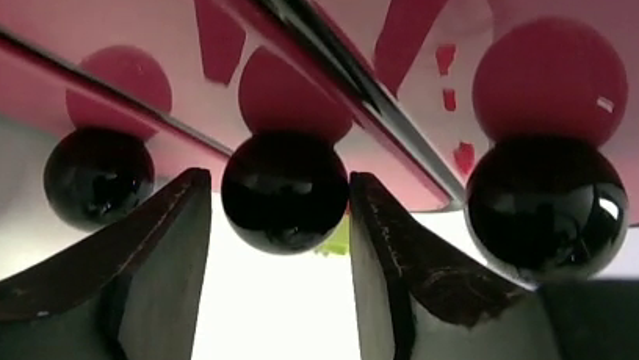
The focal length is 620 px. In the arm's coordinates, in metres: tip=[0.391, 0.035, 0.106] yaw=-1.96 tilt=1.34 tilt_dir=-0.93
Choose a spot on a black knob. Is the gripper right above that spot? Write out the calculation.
Black knob: pixel (285, 190)
Going straight down, the gripper lands at: (277, 183)
Error right in the picture ≈ -0.010 m
Error up in the picture ≈ -0.002 m
Picture right, in the arm's axes = (cos(yaw), sin(yaw)) = (cos(-1.96), sin(-1.96)) = (-0.379, -0.925)
Picture up, in the arm's axes = (-sin(yaw), cos(yaw)) = (0.925, -0.379)
Move = error right × picture right + error up × picture up = -0.010 × (-0.379, -0.925) + (-0.002) × (0.925, -0.379) = (0.002, 0.010) m
New position = tip + move = (0.391, 0.035) + (0.002, 0.010) = (0.393, 0.045) m
Length of the move = √(0.002² + 0.010²) = 0.010 m
Lined up (within 0.02 m)? 0.010 < 0.02, so yes
